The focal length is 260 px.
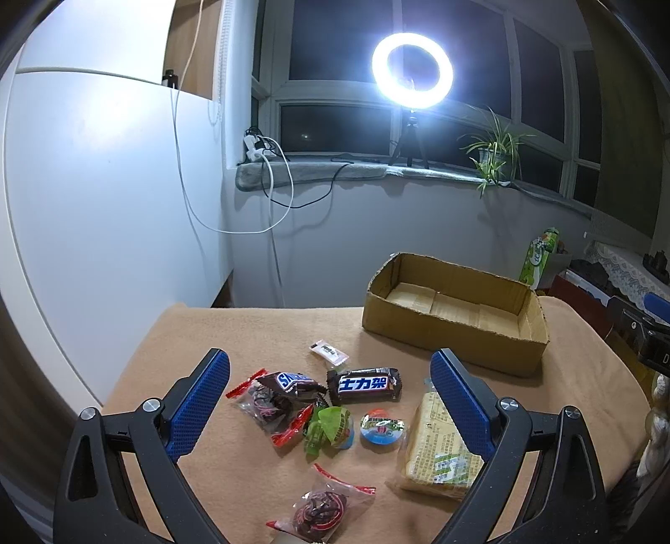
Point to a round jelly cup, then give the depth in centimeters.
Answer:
[382,427], 20.5 centimeters

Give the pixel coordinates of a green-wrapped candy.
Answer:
(331, 427)

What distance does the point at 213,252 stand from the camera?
2.059 feet

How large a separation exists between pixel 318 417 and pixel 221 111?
2.441 ft

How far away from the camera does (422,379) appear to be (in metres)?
0.275

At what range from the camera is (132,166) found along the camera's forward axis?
0.265 m

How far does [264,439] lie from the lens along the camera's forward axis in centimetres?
20.4

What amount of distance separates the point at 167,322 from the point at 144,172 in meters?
0.242

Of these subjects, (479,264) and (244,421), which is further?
(479,264)

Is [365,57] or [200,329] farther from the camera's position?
[365,57]

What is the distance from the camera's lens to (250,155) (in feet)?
2.537

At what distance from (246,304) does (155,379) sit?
0.620 metres

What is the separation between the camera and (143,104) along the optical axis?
0.805 ft

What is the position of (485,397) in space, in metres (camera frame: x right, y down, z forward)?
(0.053, 0.041, 0.069)

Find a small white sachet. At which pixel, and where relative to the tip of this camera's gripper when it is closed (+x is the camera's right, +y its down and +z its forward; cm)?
[329, 350], offset (-0.2, 5.2, 16.9)

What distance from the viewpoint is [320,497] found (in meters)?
0.151

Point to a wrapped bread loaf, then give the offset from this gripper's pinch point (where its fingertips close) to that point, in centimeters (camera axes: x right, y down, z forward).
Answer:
(439, 451), offset (8.8, 10.6, 3.0)

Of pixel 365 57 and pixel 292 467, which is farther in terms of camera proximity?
pixel 365 57

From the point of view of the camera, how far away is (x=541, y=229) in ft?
2.529

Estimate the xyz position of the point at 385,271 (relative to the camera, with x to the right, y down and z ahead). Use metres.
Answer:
(0.085, -0.011, 0.399)

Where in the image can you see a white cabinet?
(84, 188)

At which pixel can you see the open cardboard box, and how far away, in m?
[457, 331], 0.273 m

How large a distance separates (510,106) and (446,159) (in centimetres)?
73.5
